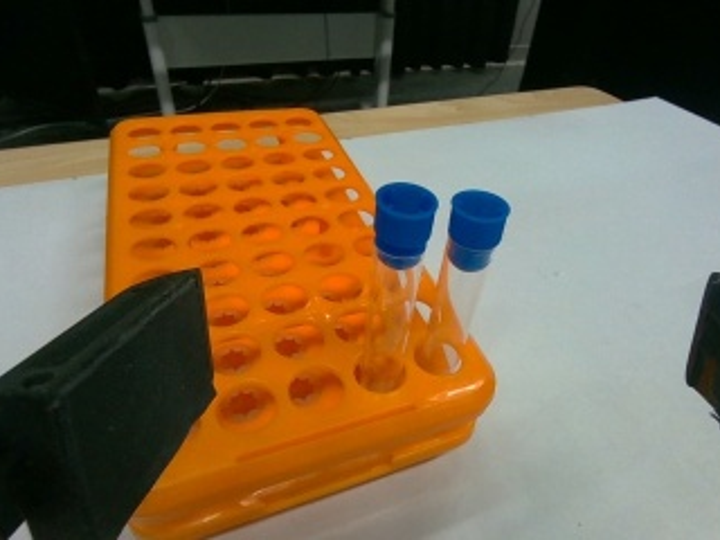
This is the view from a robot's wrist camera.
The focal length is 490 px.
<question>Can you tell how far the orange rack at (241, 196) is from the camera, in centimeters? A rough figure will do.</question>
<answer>about 24 centimeters</answer>
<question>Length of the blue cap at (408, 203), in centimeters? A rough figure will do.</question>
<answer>about 2 centimeters</answer>
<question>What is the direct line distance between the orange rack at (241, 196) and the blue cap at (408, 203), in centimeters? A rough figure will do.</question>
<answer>about 14 centimeters</answer>
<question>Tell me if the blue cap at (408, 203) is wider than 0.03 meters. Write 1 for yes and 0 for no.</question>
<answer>0</answer>
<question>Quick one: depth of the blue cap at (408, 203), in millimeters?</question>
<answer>about 127 millimeters</answer>
